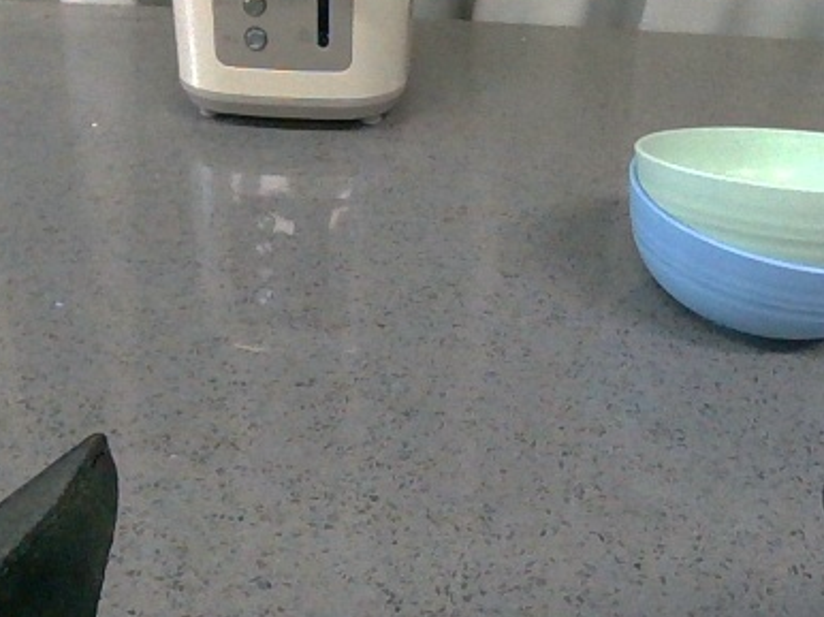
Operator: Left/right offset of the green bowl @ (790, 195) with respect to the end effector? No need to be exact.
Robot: 6 in right
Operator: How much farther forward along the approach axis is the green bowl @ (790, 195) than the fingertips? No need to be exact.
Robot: 8 in
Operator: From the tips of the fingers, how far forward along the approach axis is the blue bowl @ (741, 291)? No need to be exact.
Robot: 9 in
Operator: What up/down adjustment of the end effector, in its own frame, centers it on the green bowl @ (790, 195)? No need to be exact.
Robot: 2 in down
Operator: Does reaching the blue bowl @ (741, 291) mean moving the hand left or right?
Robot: Right
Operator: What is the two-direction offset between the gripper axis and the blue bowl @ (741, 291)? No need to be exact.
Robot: 5 in right and 4 in down
